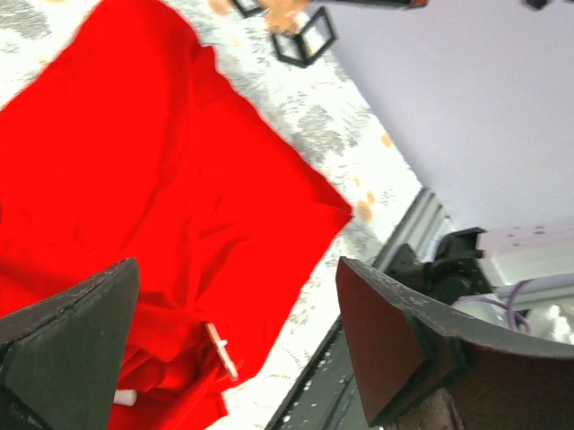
How big is the gap between the gripper tips and the fabric located at (105, 175)?
(1) 18.5 centimetres (2) 27.7 centimetres (3) 12.3 centimetres
(2)
